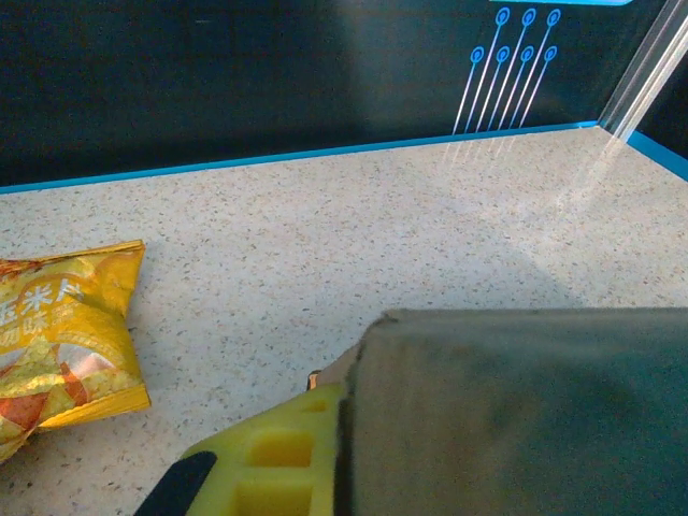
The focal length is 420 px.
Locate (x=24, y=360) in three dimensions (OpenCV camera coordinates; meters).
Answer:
(-0.155, 0.050, 0.201)

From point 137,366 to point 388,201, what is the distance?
254 mm

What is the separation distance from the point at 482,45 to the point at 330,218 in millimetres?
275

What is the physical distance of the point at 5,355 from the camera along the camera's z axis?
8.02 inches

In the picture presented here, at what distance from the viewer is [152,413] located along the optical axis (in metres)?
0.224

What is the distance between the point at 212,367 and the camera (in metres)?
0.248

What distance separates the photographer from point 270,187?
382 mm

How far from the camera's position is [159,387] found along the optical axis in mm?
235

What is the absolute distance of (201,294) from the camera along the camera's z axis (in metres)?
0.286

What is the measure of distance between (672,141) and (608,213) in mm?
262

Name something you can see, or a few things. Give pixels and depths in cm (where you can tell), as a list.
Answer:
- yellow crisp bag (65, 334): 20.5 cm
- paper box (515, 418)

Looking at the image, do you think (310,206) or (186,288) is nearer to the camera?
(186,288)

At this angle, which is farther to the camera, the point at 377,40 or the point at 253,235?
the point at 377,40

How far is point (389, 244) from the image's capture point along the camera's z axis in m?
0.346

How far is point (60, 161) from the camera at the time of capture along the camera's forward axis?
1.204ft

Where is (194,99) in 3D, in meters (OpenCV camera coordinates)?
(-0.136, -0.143, 0.376)

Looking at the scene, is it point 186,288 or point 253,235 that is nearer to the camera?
point 186,288

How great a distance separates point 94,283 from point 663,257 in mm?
459
